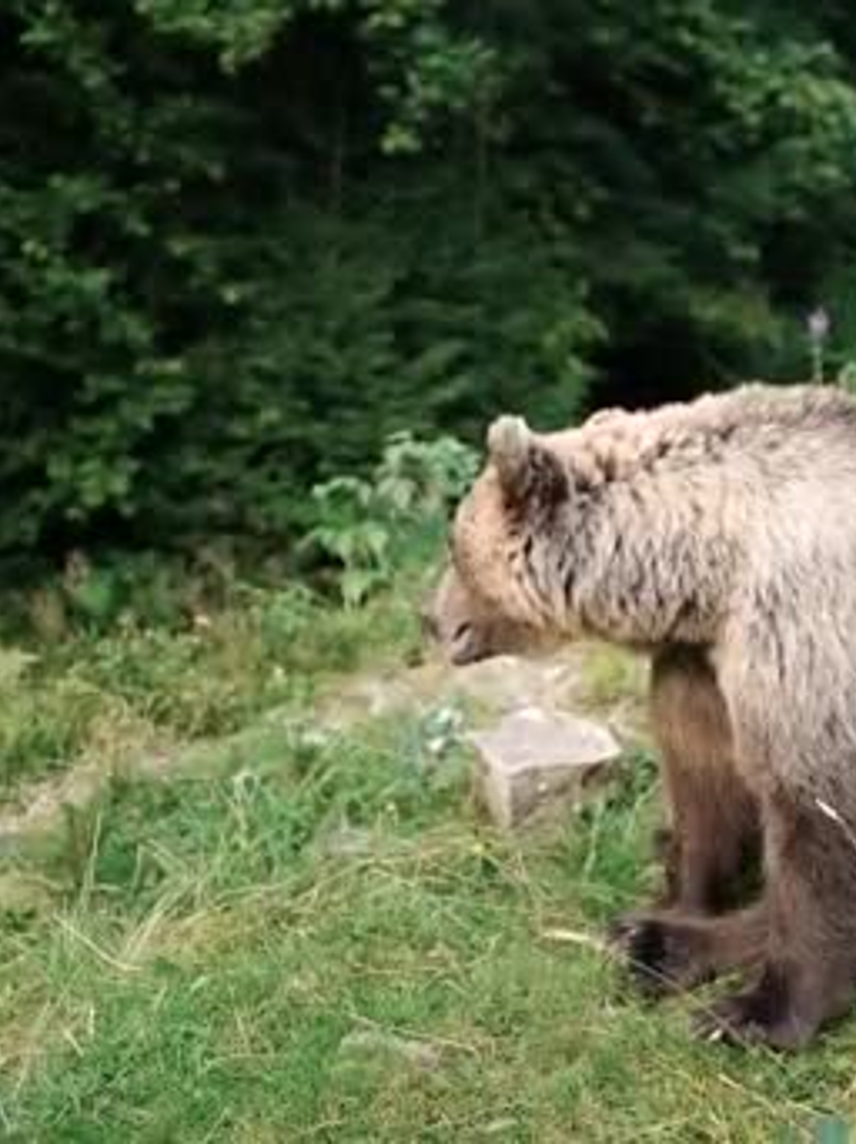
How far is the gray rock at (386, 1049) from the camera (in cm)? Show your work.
Endpoints: (343, 1036), (441, 1061)
Physical span ~ 20.4 cm
Apparent span = sqrt((441 - 343)**2 + (1061 - 1036)**2) = 101 px
Focal length ~ 2090 px
Depth = focal length * physical span / apparent span = 2090 * 20.4 / 101 = 422.1 cm
